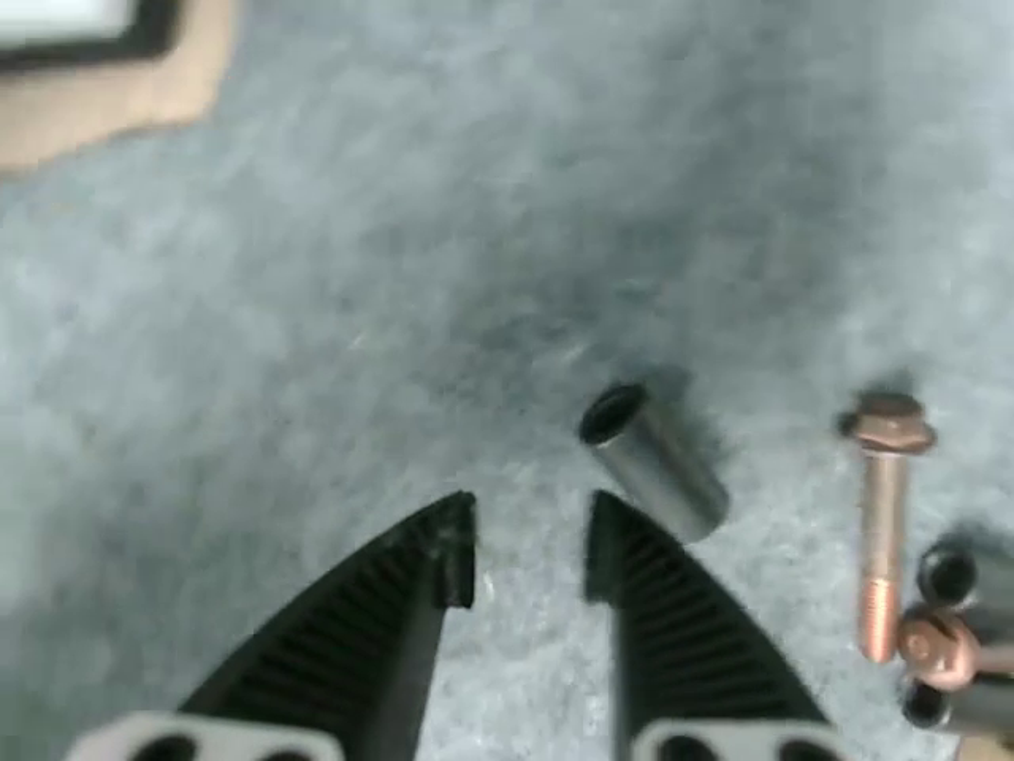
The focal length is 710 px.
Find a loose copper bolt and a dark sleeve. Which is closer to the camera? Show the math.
Loose copper bolt: pixel (883, 514), depth ≈ 17.7 cm
Dark sleeve: pixel (653, 460), depth ≈ 14.9 cm
Comparison: 14.9 < 17.7
Closer to the camera: dark sleeve
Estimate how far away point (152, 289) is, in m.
0.13
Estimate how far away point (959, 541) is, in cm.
19.6
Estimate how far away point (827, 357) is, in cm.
17.1
